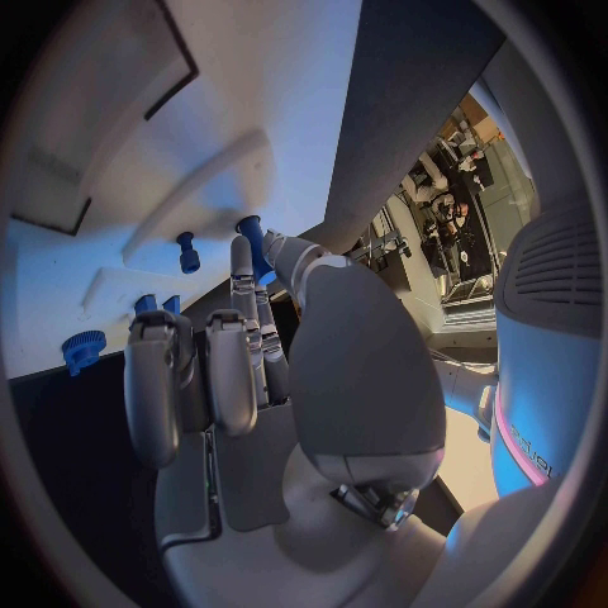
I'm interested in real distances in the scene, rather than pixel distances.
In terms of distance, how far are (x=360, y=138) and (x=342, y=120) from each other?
0.110 ft

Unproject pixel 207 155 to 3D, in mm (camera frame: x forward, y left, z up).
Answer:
(64, 45, 58)

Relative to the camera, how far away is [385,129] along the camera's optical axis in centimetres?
10.7

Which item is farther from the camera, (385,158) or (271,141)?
(385,158)

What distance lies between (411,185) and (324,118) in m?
2.513

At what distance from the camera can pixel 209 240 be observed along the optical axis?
121 mm

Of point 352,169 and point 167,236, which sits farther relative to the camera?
point 352,169

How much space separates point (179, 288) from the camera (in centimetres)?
15.7

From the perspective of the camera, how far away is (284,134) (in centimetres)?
7.9

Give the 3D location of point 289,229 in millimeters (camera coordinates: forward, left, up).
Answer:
(199, 12, 71)

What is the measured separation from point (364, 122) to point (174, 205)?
134mm

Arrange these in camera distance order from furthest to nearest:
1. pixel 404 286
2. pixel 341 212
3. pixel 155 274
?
pixel 404 286
pixel 341 212
pixel 155 274

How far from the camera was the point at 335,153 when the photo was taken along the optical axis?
113mm

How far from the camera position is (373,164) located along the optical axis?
15.2cm

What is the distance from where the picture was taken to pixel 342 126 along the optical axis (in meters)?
0.090

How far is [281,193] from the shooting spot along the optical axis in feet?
0.413

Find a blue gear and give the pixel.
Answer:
(81,348)

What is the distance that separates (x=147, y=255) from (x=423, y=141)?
0.282m
